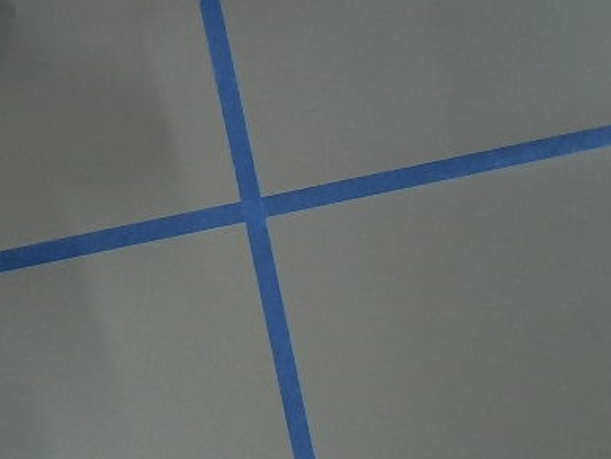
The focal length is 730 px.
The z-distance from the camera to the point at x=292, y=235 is 34.9 centimetres.
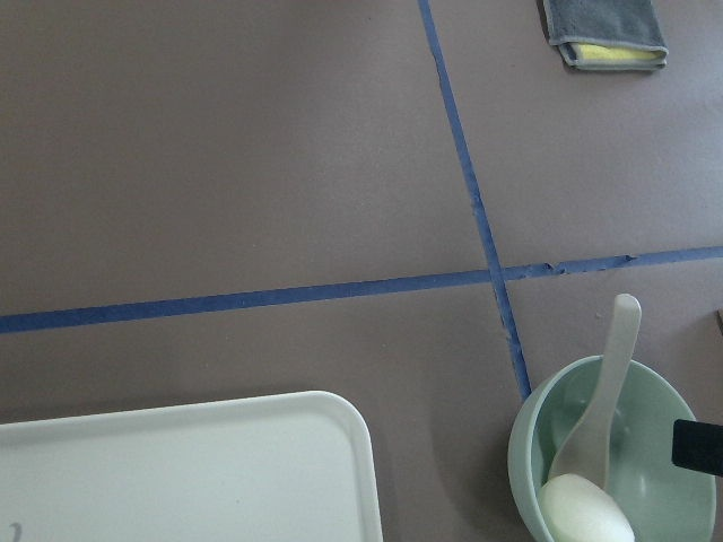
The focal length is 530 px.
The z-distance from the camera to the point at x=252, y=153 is 36.1 centimetres.
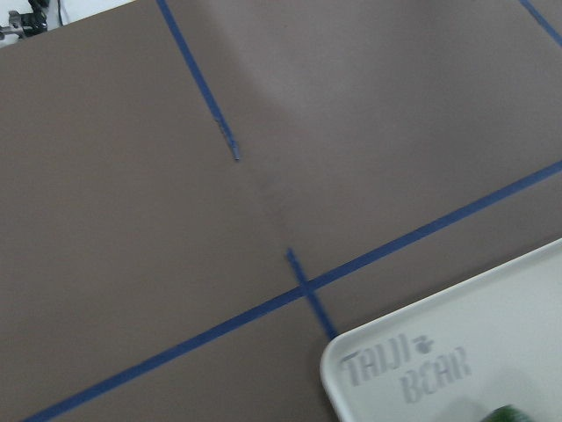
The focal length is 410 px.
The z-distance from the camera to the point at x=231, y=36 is 46.0 centimetres.
